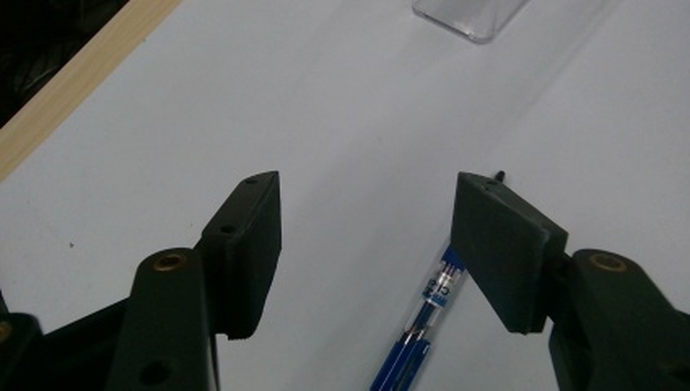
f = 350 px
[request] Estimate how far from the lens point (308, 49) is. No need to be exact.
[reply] 25 cm
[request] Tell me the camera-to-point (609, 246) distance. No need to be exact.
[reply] 16 cm
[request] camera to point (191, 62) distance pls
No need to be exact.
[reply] 27 cm
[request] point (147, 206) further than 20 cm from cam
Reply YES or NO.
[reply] YES
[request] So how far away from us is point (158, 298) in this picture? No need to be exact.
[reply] 6 cm
